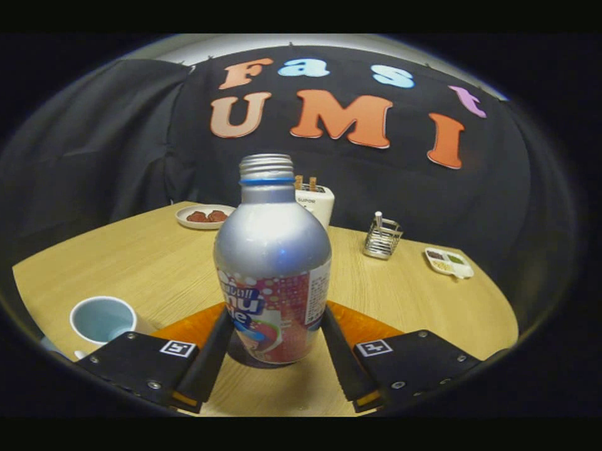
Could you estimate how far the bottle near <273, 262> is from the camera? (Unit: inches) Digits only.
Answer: 3.6
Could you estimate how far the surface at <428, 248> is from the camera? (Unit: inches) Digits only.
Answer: 21.9
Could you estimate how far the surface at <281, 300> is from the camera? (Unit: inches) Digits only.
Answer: 3.9
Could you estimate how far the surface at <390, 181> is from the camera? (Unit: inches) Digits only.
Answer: 27.2
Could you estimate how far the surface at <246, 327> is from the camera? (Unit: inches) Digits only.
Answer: 4.3
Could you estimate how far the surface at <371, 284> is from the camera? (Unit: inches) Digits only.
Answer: 14.7
